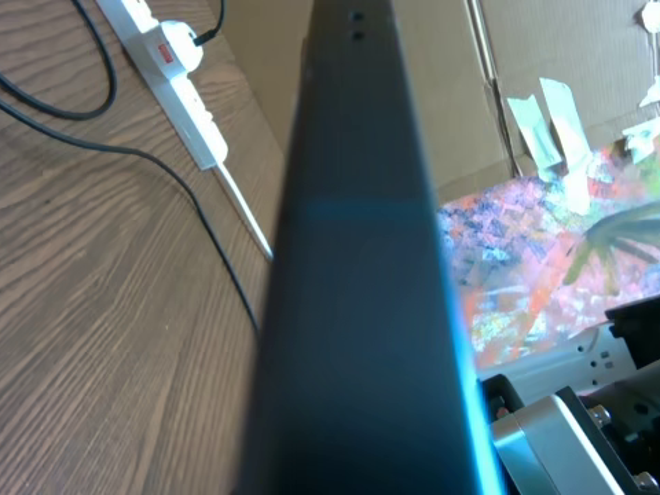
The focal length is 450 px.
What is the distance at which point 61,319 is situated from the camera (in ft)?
0.885

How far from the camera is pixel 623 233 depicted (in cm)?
103.4

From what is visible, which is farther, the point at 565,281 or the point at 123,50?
the point at 565,281

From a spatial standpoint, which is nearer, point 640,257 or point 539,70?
point 539,70

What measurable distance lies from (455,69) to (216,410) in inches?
29.41

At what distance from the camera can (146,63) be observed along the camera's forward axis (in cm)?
45.8

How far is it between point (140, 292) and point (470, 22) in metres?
0.755

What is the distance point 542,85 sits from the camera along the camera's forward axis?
2.819ft

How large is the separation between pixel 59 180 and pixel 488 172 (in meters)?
0.838

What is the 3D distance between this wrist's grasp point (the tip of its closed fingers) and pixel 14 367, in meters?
0.216

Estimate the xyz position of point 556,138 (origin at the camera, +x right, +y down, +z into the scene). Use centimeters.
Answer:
(47.5, -23.0, 91.1)

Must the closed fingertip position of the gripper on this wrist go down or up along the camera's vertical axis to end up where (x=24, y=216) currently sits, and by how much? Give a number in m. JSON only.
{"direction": "up", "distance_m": 0.052}

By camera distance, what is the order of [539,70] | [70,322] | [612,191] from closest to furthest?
[70,322], [539,70], [612,191]

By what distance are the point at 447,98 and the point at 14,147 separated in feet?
2.507

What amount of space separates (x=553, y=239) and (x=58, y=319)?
3.421 feet

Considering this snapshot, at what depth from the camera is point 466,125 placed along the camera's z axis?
900 mm

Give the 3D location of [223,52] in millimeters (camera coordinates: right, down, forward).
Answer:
(-183, -336, 779)

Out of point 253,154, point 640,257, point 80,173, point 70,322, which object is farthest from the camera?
point 640,257

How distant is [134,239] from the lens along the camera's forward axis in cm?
36.1

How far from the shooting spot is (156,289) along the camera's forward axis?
365mm

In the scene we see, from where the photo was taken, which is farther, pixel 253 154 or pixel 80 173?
pixel 253 154

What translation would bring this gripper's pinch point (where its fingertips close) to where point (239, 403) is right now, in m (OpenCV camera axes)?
(-0.088, 0.113, 0.329)

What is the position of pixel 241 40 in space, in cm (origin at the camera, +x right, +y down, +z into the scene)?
(-16.3, -38.3, 83.2)

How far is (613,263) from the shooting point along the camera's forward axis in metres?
1.076

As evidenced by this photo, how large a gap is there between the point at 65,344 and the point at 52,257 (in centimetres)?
5.4

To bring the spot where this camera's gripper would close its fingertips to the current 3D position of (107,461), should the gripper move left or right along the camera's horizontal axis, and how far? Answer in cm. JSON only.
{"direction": "left", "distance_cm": 4.3}

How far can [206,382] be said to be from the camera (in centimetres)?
38.5
